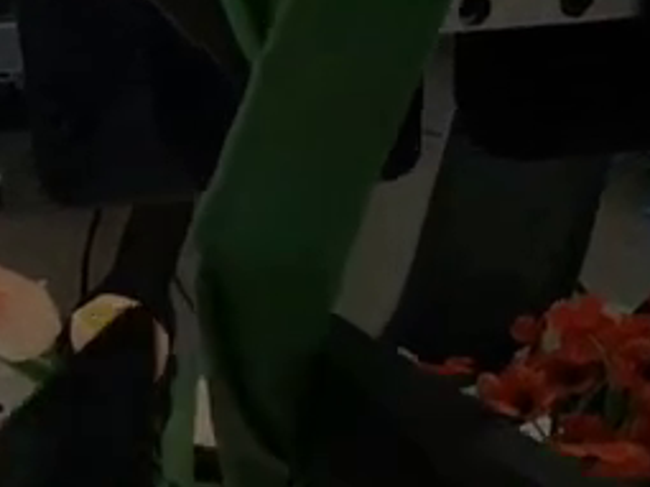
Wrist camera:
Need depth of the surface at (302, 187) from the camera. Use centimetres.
9.1 cm.

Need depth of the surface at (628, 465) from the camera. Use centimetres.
35.5 cm.

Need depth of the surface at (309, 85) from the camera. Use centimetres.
8.7 cm.

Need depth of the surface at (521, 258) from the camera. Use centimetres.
143.1 cm.

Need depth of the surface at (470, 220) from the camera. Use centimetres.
136.3 cm.

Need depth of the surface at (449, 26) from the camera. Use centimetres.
16.6 cm.

